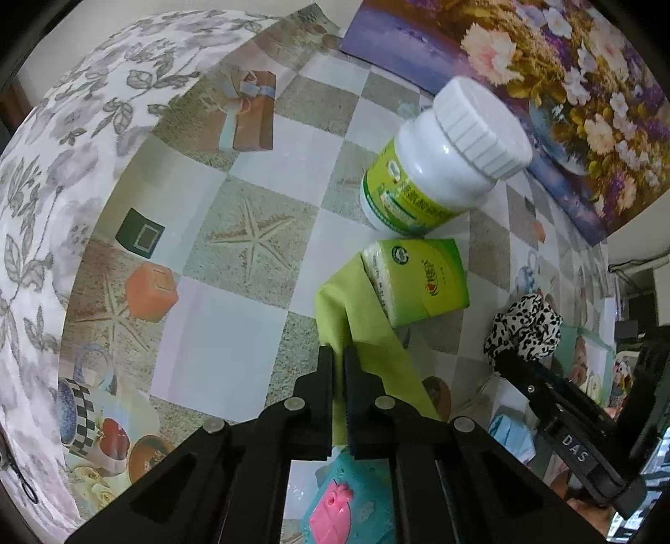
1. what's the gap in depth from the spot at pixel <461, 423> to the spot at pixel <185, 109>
4.9 centimetres.
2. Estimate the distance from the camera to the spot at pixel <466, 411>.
16.3 centimetres.
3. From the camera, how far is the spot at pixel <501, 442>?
15.2 centimetres.
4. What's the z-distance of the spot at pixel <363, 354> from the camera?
12.2 centimetres.
